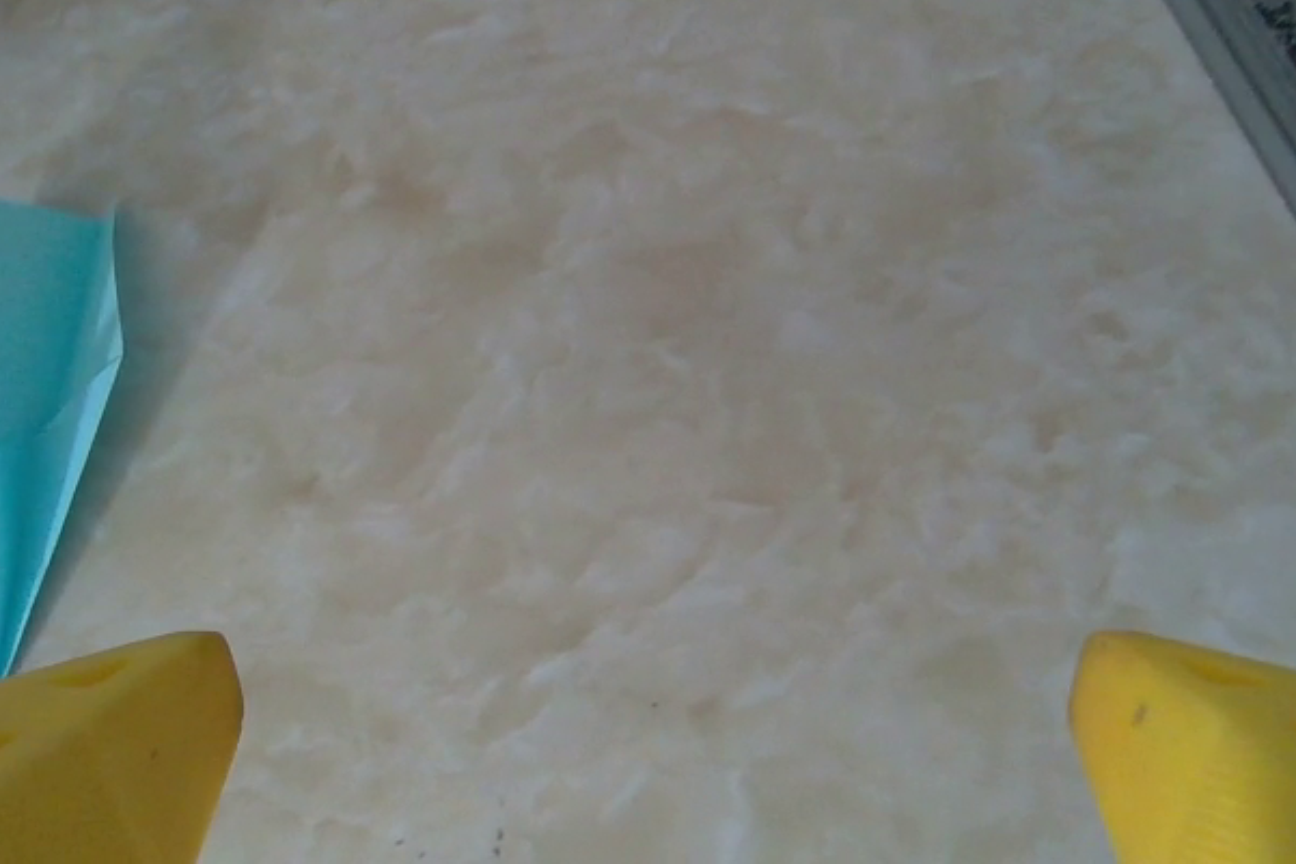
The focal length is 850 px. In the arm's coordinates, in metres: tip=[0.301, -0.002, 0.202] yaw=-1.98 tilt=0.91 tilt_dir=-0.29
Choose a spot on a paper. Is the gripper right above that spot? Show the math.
Paper: pixel (39, 304)
Going straight down, the gripper lands at: (743, 733)
Error right in the picture ≈ -0.273 m
Error up in the picture ≈ 0.159 m
Picture right, in the arm's axes = (cos(yaw), sin(yaw)) = (cos(-1.98), sin(-1.98)) = (-0.398, -0.917)
Picture up, in the arm's axes = (-sin(yaw), cos(yaw)) = (0.917, -0.398)
Move = error right * picture right + error up * picture up = -0.273 * (-0.398, -0.917) + 0.159 * (0.917, -0.398) = (0.254, 0.187) m
New position = tip + move = (0.301, -0.002) + (0.254, 0.187) = (0.555, 0.185) m
Distance to move = sqrt(0.254^2 + 0.187^2) = 0.315 m
Lined up (within 0.02 m)? 0.315 >= 0.02, so no
